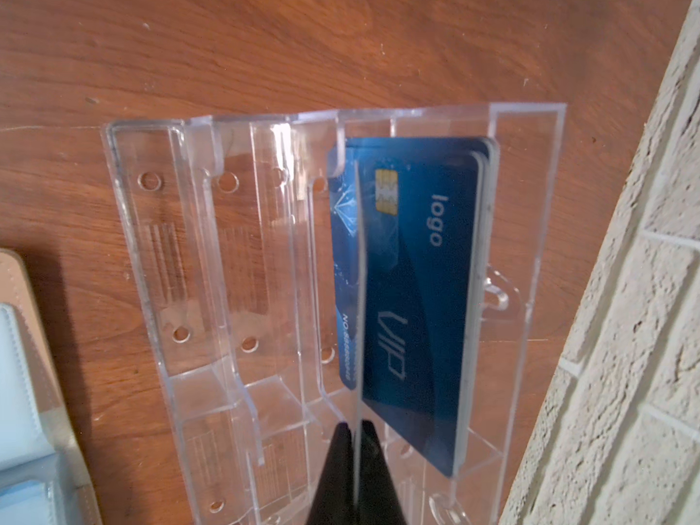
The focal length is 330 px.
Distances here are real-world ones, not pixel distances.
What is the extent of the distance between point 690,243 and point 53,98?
38.0 centimetres

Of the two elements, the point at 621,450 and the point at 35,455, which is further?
the point at 621,450

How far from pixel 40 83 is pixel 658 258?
0.381 m

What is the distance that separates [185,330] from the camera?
0.144 m

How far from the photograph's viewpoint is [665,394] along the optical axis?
9.85 inches

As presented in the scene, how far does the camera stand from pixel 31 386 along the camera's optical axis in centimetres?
11.8

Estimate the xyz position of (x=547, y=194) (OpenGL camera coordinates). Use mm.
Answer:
(147, 47, -238)

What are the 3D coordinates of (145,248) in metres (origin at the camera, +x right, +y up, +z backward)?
(-0.079, 0.005, -0.128)

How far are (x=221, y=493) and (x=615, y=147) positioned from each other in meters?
0.363

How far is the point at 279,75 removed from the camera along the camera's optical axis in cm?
13.2

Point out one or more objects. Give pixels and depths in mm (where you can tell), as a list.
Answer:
- brick back wall (688, 272): 242 mm
- clear acrylic rack (169, 272)

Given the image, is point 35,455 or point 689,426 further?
point 689,426

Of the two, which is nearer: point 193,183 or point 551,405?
point 193,183

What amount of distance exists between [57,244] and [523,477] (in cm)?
42.4

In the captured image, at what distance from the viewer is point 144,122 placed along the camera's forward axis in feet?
0.382

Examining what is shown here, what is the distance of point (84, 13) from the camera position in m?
0.103

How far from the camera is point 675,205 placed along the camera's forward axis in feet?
0.819

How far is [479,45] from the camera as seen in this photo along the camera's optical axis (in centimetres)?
17.1
